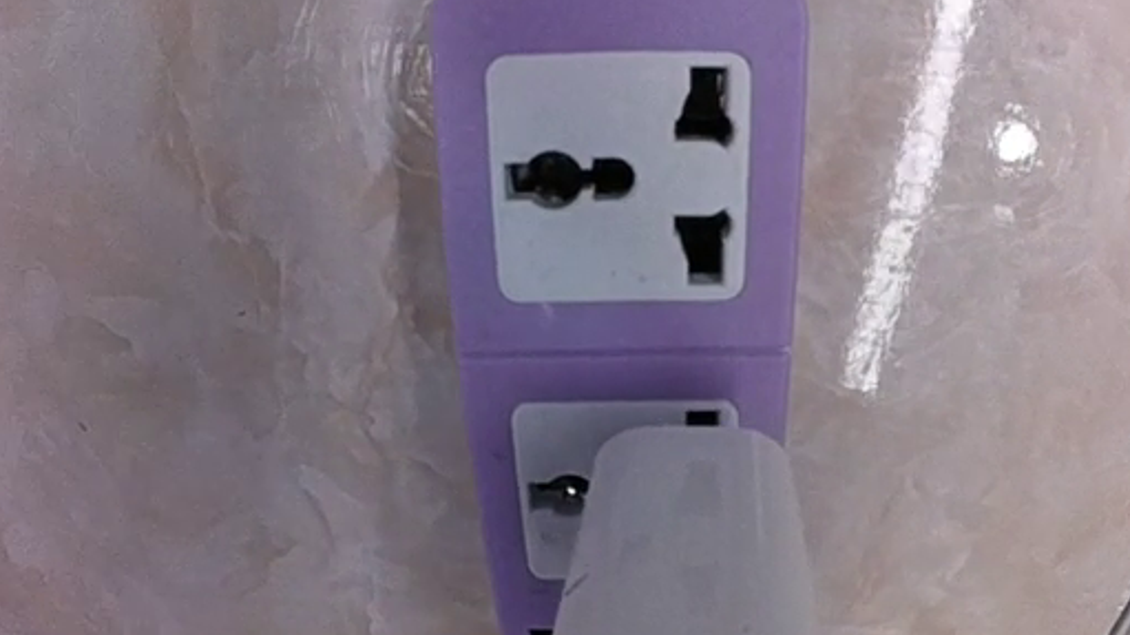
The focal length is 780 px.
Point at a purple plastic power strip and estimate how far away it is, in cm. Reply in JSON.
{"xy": [567, 1], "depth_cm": 8.8}
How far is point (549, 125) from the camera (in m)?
0.095
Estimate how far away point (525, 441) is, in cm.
11.5
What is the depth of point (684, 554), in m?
0.079
